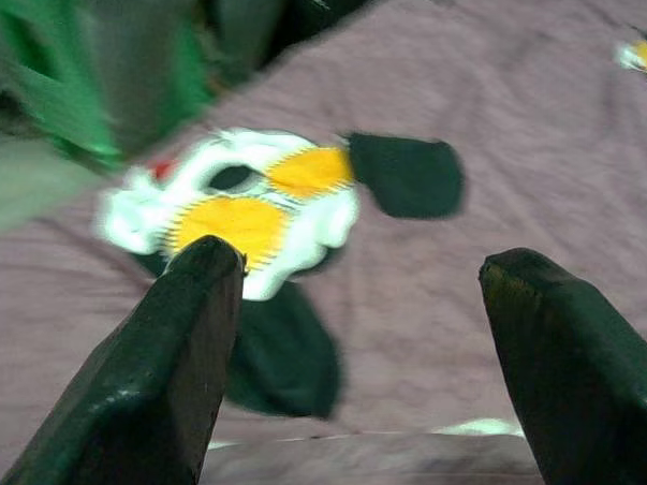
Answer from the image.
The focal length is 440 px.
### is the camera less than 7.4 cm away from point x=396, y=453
No

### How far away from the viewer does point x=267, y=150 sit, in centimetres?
34 cm

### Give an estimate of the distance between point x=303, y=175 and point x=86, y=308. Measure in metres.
0.16 m

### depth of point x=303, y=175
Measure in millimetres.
312 mm

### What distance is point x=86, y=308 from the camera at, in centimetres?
22 cm

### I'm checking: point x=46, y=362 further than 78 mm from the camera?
Yes

